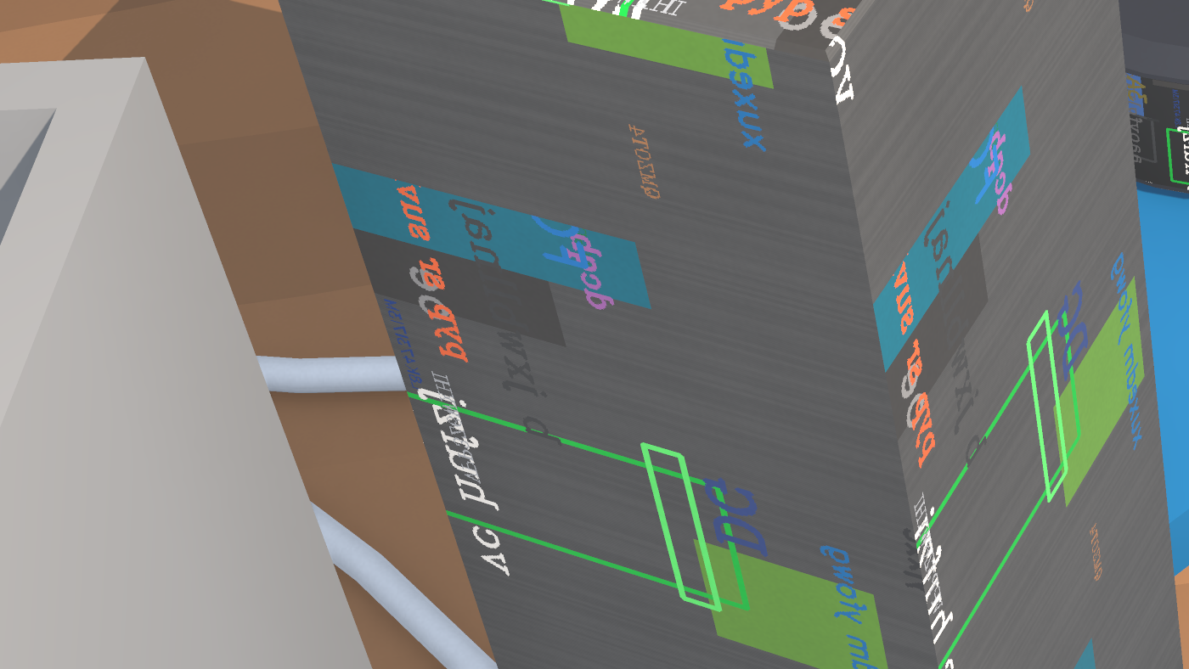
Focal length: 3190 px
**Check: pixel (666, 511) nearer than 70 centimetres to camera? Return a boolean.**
true

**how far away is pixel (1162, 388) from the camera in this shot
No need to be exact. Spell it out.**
fifty-five centimetres

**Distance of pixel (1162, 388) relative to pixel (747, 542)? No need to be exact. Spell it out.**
sixteen centimetres

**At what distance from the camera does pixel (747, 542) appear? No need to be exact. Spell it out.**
forty-one centimetres

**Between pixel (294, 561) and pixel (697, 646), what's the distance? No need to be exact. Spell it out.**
six centimetres

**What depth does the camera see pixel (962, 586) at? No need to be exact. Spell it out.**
forty-one centimetres

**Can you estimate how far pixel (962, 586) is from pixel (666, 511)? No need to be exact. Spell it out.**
four centimetres

